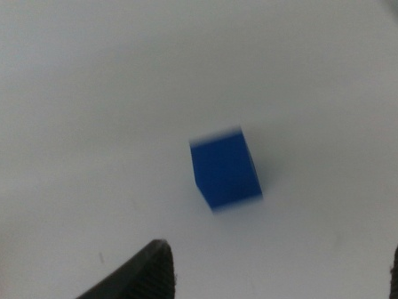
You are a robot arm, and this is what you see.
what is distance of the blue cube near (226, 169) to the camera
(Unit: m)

Around 0.343 meters.

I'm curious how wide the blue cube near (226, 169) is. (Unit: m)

Around 0.052 meters.

